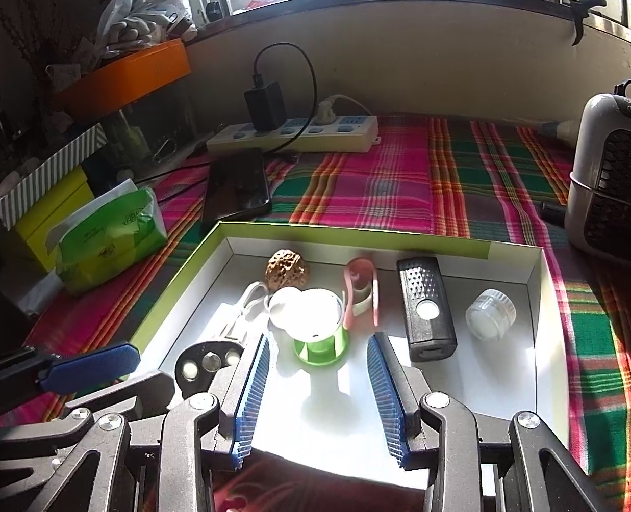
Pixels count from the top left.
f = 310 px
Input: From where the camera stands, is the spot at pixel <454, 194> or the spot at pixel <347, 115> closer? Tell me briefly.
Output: The closer one is the spot at pixel <454, 194>.
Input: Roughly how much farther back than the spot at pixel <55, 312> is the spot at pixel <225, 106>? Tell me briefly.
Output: Around 27.7cm deeper.
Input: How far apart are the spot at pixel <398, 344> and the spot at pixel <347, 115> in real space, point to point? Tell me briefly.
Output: It comes to 37.8cm.
